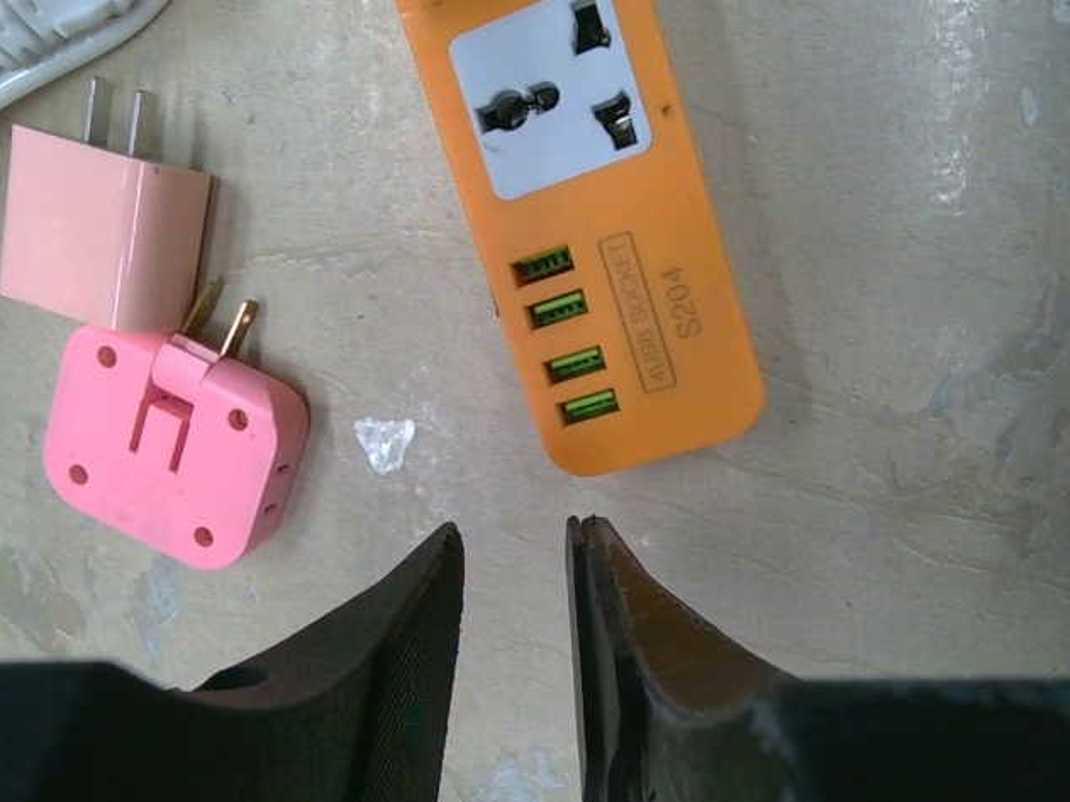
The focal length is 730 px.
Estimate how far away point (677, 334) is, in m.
0.150
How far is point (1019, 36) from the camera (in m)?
0.157
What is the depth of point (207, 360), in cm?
18.9
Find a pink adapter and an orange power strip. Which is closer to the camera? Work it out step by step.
Pink adapter: at (177, 433), depth ≈ 19.1 cm
Orange power strip: at (546, 72), depth ≈ 14.4 cm
Comparison: 14.4 < 19.1
Closer to the camera: orange power strip
